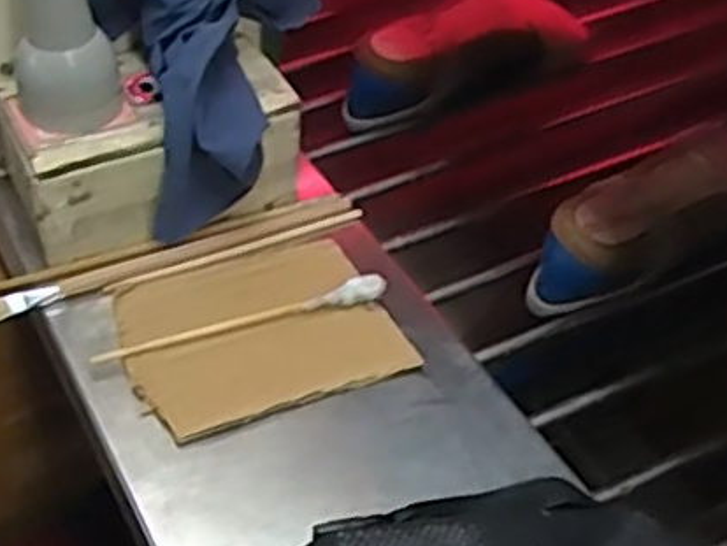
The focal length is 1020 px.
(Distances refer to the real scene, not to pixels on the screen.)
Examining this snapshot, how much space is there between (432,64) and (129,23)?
0.977 feet

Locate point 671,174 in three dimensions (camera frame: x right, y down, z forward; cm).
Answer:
(23.1, -7.4, 78.8)

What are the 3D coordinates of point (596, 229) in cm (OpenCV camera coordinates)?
(16.2, -3.1, 73.0)

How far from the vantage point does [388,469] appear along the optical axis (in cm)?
60.5

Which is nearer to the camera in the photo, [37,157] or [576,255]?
[37,157]

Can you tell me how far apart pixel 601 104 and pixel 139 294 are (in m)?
0.52

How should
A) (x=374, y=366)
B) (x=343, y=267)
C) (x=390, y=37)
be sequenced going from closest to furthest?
(x=374, y=366) < (x=343, y=267) < (x=390, y=37)

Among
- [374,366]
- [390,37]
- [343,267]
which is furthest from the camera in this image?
[390,37]

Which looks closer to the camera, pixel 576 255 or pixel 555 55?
pixel 576 255

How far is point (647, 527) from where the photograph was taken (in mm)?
494

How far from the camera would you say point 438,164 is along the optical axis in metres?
0.92

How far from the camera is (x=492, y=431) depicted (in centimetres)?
63.0

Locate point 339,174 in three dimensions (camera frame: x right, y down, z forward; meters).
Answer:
(-0.022, -0.090, 0.928)

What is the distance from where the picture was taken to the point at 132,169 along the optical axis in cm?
68.0

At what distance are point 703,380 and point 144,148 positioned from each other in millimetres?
598

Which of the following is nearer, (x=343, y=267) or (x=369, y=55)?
(x=343, y=267)

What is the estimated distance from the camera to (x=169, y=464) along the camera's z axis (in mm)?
595

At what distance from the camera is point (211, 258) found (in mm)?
716

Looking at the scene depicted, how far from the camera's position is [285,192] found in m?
0.76

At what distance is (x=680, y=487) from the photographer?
0.98m

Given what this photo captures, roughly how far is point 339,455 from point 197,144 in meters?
0.22

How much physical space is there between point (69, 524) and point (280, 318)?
517 mm

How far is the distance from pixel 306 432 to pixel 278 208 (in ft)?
0.68
